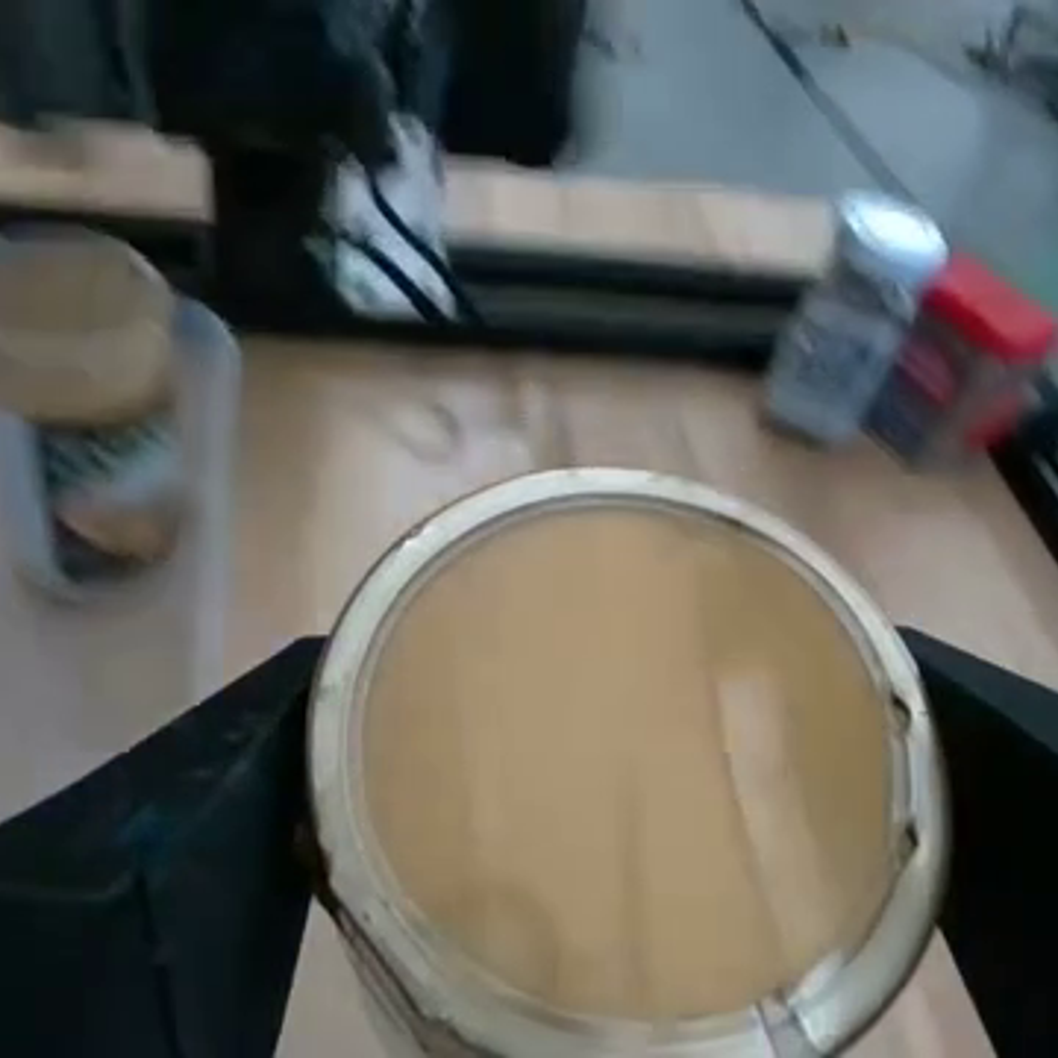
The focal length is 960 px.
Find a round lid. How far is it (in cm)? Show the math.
Location: (618, 733)
Endpoints: (307, 762), (938, 762)
Apparent span = 938 − 307 = 631 px
Actual span ≈ 5.7 cm
Distance = focal length × actual span ÷ apparent span = 960 × 5.7 ÷ 631 = 8.7 cm
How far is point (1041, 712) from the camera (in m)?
0.084
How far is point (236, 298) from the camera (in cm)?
45.0
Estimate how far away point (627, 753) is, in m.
0.088
